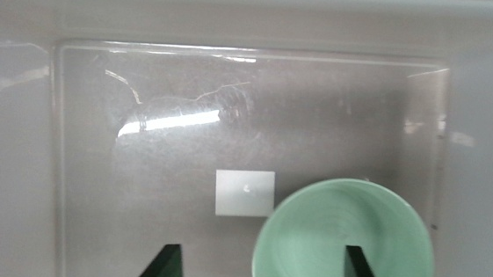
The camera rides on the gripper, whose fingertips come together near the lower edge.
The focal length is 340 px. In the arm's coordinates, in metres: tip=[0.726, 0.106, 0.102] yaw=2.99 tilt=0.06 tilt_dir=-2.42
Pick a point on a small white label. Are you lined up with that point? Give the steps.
Small white label: pixel (242, 193)
Spot straight below the gripper: (265, 227)
Gap right in the image ~ -0.017 m
Gap up in the image ~ 0.020 m
Image right, in the arm's axes = (cos(yaw), sin(yaw)) = (cos(2.99), sin(2.99)) = (-0.989, 0.151)
Image up, in the arm's axes = (-sin(yaw), cos(yaw)) = (-0.151, -0.989)
Move = gap right * image right + gap up * image up = -0.017 * (-0.989, 0.151) + 0.020 * (-0.151, -0.989) = (0.014, -0.022) m
Goal = tip + move = (0.726, 0.106) + (0.014, -0.022) = (0.740, 0.084) m
Distance to move = sqrt(0.014**2 + (-0.022)**2) = 0.026 m
Lined up (within 0.02 m)? 0.026 >= 0.02, so no
